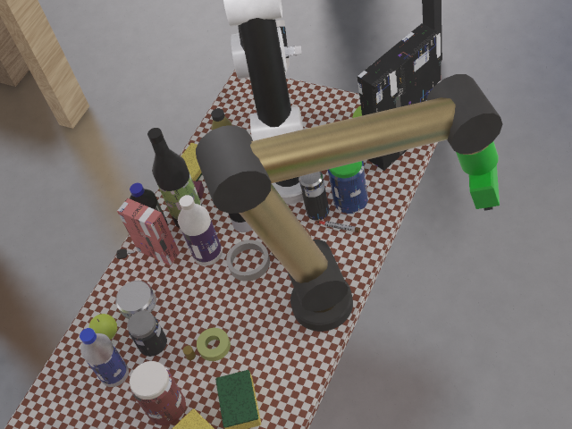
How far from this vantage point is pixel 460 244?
276.0cm

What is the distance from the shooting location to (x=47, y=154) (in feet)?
10.760

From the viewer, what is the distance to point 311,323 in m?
1.803

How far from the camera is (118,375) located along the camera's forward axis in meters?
1.801

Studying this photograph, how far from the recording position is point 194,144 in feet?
7.090

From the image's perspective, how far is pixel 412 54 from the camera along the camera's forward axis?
6.126 ft

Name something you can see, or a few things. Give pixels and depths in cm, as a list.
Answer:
- bottle (171, 174): 188.3 cm

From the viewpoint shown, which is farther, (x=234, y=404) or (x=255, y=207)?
(x=234, y=404)

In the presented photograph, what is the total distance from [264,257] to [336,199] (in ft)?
0.692

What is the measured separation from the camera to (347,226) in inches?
77.10

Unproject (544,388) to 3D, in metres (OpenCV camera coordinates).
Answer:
(0.725, 0.487, 2.438)

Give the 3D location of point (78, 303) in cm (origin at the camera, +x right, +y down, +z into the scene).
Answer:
(-68.2, 29.2, 285.5)

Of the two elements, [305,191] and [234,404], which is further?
[305,191]

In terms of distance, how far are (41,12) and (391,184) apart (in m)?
1.594

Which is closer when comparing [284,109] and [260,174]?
[260,174]

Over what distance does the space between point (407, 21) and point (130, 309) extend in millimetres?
1969

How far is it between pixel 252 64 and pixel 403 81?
0.337m

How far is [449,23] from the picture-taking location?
3358 millimetres
